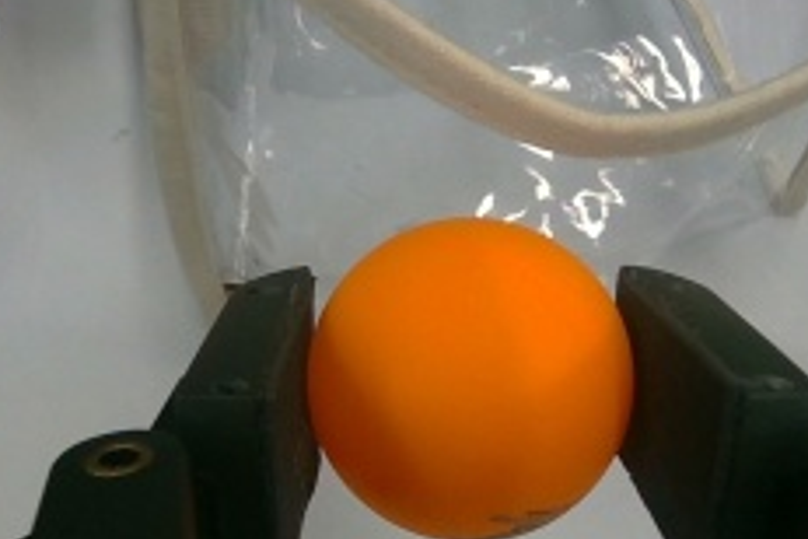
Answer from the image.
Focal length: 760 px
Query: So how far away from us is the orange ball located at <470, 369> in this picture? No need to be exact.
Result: Roughly 3 in
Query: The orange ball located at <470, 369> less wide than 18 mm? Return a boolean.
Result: False
